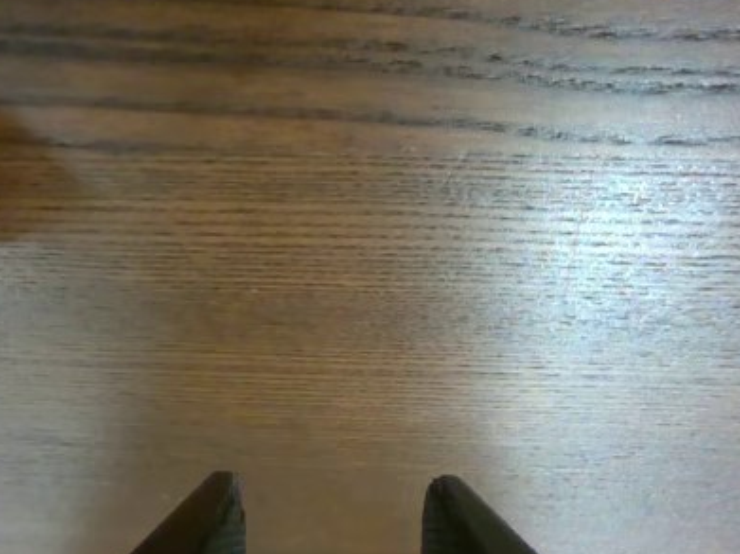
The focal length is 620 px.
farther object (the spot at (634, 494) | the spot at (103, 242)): spot at (634, 494)
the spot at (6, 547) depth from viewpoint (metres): 0.24
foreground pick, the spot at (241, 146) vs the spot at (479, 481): spot at (241, 146)
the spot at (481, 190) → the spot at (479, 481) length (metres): 0.12
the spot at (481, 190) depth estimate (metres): 0.13
